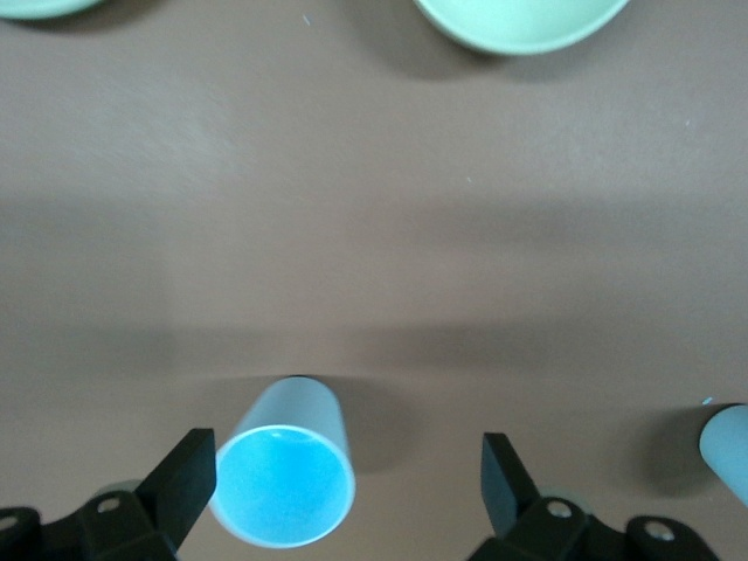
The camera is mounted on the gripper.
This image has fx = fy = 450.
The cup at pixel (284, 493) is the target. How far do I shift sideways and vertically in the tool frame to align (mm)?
left: 48 mm and down: 78 mm

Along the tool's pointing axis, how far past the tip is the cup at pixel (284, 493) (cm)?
11.1 cm

